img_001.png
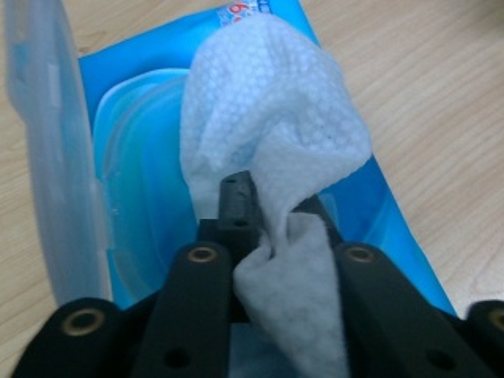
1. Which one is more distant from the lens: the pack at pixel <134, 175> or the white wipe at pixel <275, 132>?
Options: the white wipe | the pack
the pack
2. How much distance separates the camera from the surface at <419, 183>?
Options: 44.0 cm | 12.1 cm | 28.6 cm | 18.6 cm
18.6 cm
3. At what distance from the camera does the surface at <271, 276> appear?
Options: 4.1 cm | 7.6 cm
7.6 cm
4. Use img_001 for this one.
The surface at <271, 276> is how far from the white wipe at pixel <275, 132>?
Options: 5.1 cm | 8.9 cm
5.1 cm
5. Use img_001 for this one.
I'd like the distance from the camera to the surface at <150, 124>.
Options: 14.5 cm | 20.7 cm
14.5 cm
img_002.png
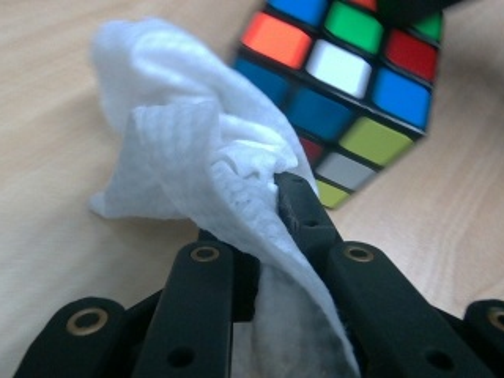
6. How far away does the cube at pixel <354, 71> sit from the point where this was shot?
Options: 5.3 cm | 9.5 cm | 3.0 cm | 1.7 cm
9.5 cm
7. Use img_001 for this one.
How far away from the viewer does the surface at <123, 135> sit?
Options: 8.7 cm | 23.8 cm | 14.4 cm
14.4 cm
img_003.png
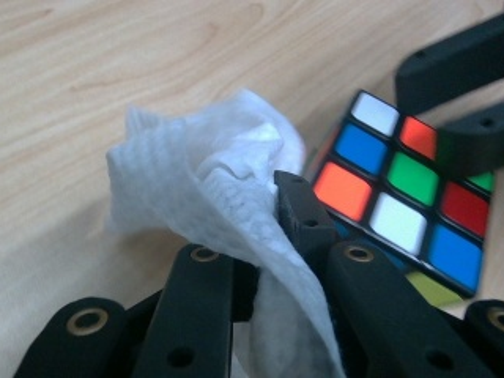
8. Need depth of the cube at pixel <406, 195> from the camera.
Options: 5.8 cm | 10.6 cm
10.6 cm
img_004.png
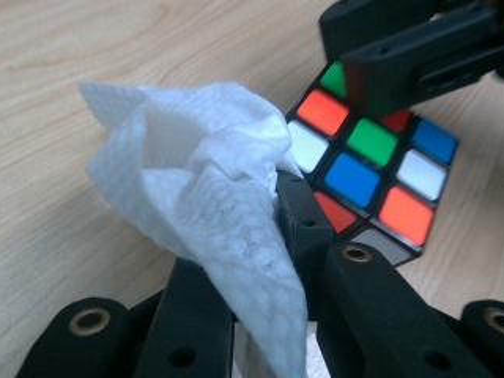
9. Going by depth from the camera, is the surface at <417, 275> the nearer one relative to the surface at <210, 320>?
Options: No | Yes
No
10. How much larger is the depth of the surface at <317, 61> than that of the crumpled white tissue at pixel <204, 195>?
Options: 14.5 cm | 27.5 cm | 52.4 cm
14.5 cm
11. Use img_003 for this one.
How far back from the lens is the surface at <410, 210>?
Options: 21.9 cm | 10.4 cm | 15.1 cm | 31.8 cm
10.4 cm
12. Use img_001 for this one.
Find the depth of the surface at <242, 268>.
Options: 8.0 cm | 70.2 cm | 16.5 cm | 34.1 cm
8.0 cm
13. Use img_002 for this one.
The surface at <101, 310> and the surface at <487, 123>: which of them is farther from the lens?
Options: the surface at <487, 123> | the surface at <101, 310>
the surface at <487, 123>
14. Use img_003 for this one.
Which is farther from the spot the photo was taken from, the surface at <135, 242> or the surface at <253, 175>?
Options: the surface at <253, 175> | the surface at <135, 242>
the surface at <135, 242>
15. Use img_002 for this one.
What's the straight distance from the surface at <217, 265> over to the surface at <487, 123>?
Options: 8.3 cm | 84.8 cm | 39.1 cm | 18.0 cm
18.0 cm
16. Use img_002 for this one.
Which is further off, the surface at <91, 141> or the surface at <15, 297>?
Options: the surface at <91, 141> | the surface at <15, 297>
the surface at <91, 141>
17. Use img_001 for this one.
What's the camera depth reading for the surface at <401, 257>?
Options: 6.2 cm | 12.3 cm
12.3 cm
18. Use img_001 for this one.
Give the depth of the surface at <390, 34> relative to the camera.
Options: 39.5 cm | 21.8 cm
21.8 cm
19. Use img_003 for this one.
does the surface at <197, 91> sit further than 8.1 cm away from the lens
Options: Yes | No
Yes
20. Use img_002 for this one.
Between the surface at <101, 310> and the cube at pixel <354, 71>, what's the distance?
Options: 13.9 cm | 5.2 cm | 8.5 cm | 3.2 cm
8.5 cm
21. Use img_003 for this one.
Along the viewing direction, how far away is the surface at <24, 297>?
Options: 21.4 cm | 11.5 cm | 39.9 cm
11.5 cm
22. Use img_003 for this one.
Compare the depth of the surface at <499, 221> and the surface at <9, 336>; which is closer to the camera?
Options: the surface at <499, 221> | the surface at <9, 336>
the surface at <9, 336>
